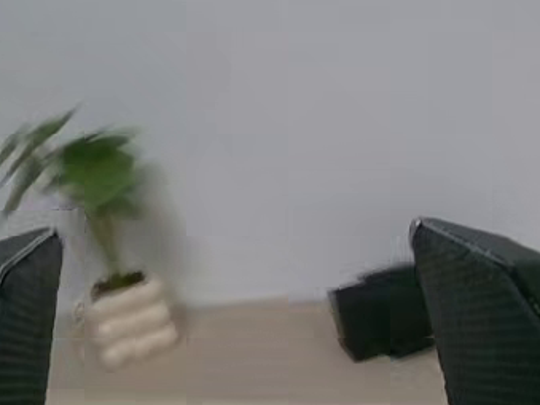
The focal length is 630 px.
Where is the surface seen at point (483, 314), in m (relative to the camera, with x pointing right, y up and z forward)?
(0.027, -0.014, 0.084)

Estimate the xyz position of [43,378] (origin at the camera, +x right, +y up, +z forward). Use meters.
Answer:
(-0.032, -0.025, 0.086)

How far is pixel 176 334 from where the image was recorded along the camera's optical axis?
75.3 centimetres

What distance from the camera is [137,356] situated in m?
0.668

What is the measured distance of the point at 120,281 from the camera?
2.263 feet

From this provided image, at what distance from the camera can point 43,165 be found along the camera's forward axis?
655 mm

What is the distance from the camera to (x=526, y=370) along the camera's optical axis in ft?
0.246

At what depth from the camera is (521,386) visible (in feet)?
0.248

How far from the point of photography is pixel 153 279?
2.233ft

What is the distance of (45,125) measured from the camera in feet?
2.504

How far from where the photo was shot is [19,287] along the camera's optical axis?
0.076 m
